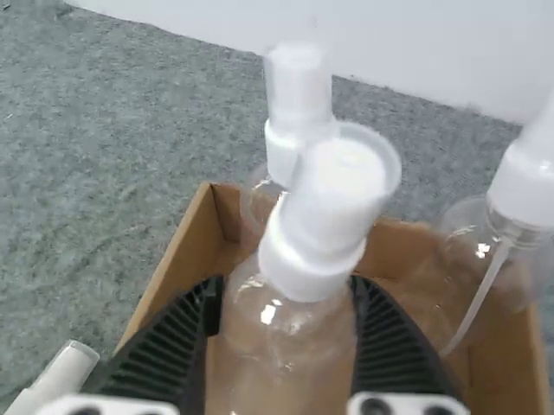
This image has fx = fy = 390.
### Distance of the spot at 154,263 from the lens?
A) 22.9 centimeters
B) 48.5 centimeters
A

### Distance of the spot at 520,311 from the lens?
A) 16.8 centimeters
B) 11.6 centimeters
A

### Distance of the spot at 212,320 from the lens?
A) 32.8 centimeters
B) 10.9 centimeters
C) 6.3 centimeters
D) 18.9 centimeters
B

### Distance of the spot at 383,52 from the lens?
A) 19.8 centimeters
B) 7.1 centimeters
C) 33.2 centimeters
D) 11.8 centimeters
C

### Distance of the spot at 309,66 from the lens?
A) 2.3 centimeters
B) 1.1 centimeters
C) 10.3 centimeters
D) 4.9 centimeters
C

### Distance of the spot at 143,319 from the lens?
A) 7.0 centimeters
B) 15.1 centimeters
B

